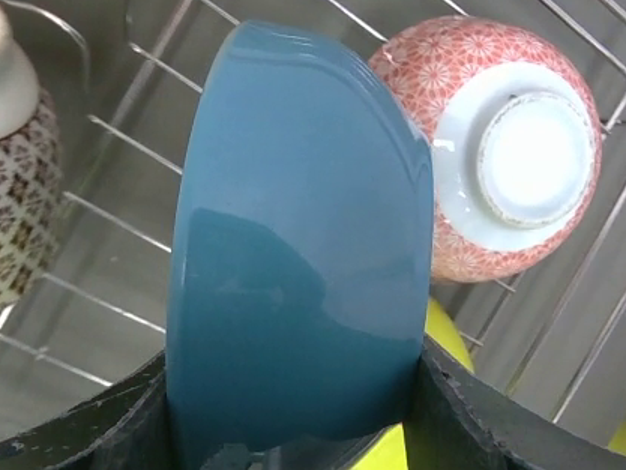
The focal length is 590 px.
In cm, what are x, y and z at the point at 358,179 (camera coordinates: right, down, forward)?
(0.8, -1.0, 10.2)

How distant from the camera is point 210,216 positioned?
3.65 inches

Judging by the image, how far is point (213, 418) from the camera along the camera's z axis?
97 mm

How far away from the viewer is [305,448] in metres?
0.10

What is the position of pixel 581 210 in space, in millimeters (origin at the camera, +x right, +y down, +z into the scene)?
(107, -10, 233)

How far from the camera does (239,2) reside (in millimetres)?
248

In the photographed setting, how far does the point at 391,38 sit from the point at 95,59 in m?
0.13

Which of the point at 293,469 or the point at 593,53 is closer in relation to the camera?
the point at 293,469

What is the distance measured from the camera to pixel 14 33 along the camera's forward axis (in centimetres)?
23.2

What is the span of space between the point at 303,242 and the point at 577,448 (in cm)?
5.0

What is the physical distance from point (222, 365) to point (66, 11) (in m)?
0.20

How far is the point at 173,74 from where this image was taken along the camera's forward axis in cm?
24.7

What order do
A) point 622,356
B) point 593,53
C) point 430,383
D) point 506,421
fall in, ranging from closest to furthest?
1. point 506,421
2. point 430,383
3. point 593,53
4. point 622,356

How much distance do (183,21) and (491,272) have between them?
0.16 metres

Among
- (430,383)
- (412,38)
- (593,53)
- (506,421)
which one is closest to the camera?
(506,421)

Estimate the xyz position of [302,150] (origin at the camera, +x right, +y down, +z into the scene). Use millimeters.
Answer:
(-2, -14, 99)

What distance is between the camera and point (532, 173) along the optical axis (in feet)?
0.69

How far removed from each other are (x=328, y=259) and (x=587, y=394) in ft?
0.98

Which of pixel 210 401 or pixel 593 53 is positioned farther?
pixel 593 53

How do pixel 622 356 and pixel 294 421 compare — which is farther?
pixel 622 356

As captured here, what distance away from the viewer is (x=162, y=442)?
9.6cm

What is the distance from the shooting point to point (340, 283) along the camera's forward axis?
0.10 m

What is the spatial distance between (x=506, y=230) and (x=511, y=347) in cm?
12.2
